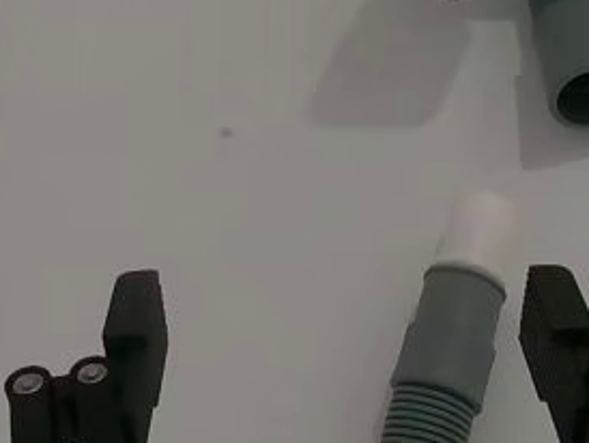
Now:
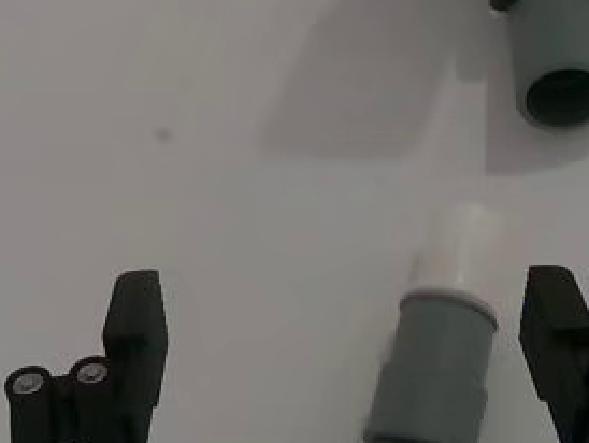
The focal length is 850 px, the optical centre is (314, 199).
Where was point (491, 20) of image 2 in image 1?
[526, 24]
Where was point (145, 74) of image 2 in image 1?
[214, 71]
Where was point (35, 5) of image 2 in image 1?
[117, 8]
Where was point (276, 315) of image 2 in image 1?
[327, 283]
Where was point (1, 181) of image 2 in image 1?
[90, 165]
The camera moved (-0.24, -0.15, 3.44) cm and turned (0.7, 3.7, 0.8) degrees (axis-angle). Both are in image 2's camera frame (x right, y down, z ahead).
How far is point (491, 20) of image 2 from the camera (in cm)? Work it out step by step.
In image 1: (526, 24)
Lens distortion: small
Corrected for the turn = (526, 24) rotated by (-0.7, -3.7, -0.8) degrees = (466, 35)
Disparity in x = 466 - 491 = -25 px
Pixels from centre = 466 - 314 = 152 px
Depth = (focal length * move right - pixels from centre * move ahead) / disparity = (850 * (-0.24) - 152 * 3.44) / (-25) = (-204 - 522.88) / (-25) = -726.88 / (-25) = 29.1 cm
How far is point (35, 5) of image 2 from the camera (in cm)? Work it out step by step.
In image 1: (117, 8)
Lens distortion: small
Corrected for the turn = (117, 8) rotated by (-0.7, -3.7, -0.8) degrees = (56, 19)
Disparity in x = 56 - 35 = 21 px
Pixels from centre = 56 - 314 = -258 px
Depth = (focal length * move right - pixels from centre * move ahead) / disparity = (850 * (-0.24) - (-258) * 3.44) / 21 = (-204 - (-887.52)) / 21 = 683.52 / 21 = 32.5 cm
